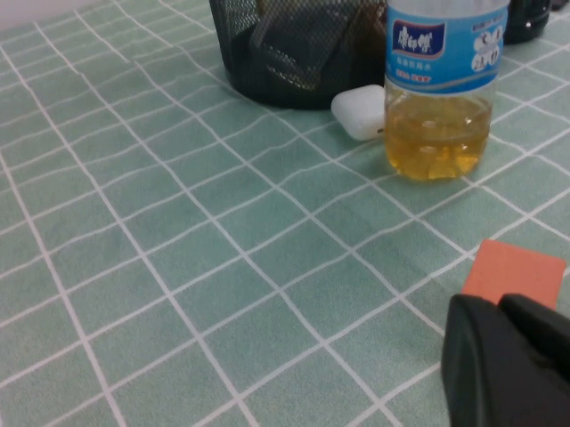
Prompt: What is the distance between the surface at (x=384, y=180) and the surface at (x=30, y=329), measured point to point? Use centimeters. Digits only.
Response: 22.0

Prompt: Determine the distance from the surface at (x=353, y=118) to the orange cube seen at (x=514, y=271). Use centimeters. Digits only. Answer 'NOT_FOUND' if you can't see it.
Response: 17.7

